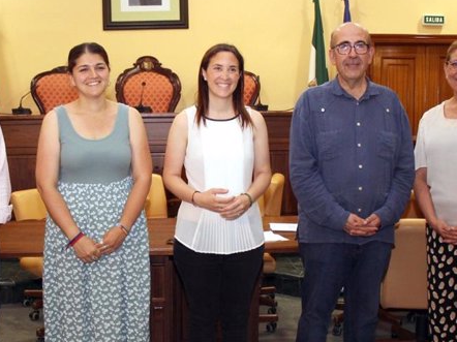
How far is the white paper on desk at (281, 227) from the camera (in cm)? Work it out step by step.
Edges: (269, 226), (297, 227)
Real size across the view ≈ 14.1 cm
Size in pixels = √((297 − 269)² + (227 − 226)²) = 28 px
Focal length ≈ 720 px
Distance = focal length × real size ÷ size in pixels = 720 × 14.1 ÷ 28 = 362.6 cm
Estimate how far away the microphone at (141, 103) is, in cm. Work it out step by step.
Edges: (142, 81), (149, 113)
Real size across the view ≈ 30.8 cm
Size in pixels = √((149 − 142)² + (113 − 81)²) = 33 px
Distance = focal length × real size ÷ size in pixels = 720 × 30.8 ÷ 33 = 672.0 cm
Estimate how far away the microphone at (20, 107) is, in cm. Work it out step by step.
Edges: (28, 91), (28, 115)
Real size across the view ≈ 22.7 cm
Size in pixels = 115 − 91 = 24 px
Distance = focal length × real size ÷ size in pixels = 720 × 22.7 ÷ 24 = 681.0 cm
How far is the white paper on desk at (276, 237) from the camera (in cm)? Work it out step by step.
Edges: (264, 240), (288, 239)
Real size across the view ≈ 11.4 cm
Size in pixels = √((288 − 264)² + (240 − 239)²) = 24 px
Distance = focal length × real size ÷ size in pixels = 720 × 11.4 ÷ 24 = 342.0 cm
